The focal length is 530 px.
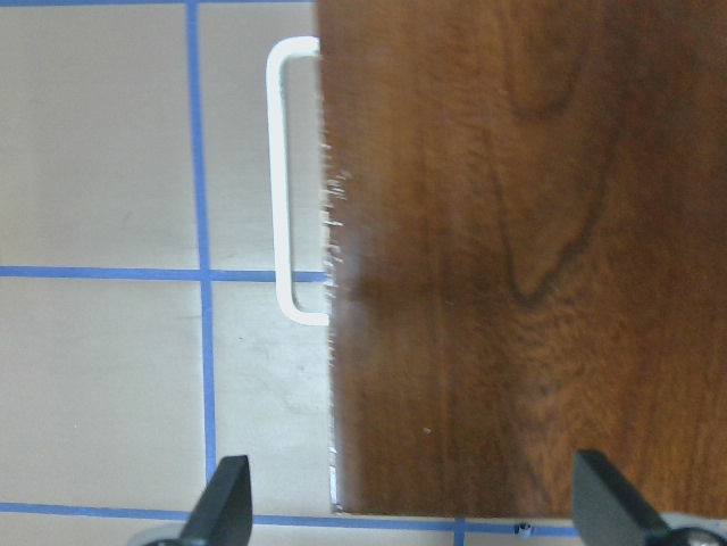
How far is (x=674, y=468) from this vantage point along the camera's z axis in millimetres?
269

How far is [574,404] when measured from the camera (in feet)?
0.872

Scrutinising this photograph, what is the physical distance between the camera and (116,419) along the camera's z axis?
0.504 meters

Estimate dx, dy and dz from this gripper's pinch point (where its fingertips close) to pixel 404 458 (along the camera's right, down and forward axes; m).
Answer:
(0.007, 0.038, 0.113)

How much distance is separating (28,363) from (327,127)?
1.386 feet

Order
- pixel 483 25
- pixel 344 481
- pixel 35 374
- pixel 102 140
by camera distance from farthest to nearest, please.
pixel 35 374 → pixel 102 140 → pixel 344 481 → pixel 483 25

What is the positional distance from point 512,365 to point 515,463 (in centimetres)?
5.2

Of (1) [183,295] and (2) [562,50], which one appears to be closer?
(2) [562,50]

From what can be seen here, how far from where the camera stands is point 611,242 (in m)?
0.254

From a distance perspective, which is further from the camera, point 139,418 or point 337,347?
point 139,418

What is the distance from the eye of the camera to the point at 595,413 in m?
0.266

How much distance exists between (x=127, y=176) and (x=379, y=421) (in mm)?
341

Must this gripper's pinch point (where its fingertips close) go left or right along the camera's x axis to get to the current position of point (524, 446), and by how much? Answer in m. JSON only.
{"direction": "right", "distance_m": 0.068}

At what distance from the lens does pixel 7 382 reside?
50.5cm

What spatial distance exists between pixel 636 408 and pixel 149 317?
0.406m

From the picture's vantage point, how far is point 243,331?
486 mm

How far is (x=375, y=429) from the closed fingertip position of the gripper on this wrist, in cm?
11.4

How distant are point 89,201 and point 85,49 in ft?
0.434

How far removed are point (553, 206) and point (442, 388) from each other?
10.5cm

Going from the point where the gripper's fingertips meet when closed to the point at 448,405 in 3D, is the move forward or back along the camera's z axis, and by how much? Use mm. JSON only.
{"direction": "forward", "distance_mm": 108}

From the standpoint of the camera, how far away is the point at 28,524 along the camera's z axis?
1.720 ft

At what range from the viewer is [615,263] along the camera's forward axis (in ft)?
0.836

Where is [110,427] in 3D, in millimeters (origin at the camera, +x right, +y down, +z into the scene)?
(-246, 146, 505)

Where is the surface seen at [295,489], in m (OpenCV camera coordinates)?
(-0.068, 0.205, 0.504)

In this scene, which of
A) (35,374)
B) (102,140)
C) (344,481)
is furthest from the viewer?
(35,374)

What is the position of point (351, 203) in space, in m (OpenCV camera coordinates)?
(-0.007, -0.035, 0.255)

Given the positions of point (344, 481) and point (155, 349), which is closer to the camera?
point (344, 481)
